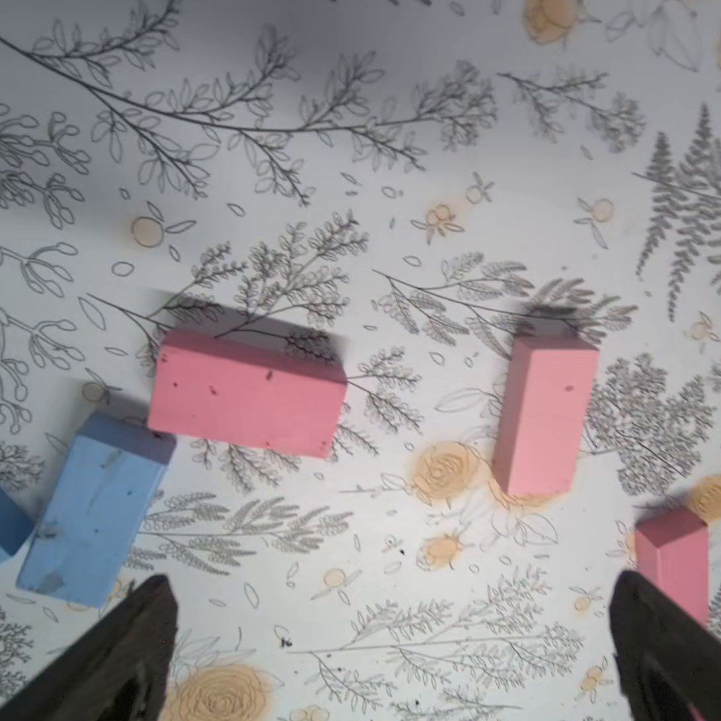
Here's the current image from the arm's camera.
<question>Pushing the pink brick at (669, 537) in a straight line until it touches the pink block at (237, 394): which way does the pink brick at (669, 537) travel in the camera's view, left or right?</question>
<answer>left</answer>
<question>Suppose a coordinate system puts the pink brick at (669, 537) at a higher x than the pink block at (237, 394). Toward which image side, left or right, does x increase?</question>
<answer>right</answer>
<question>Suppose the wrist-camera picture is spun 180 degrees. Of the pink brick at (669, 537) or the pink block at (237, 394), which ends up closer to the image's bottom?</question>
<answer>the pink block</answer>
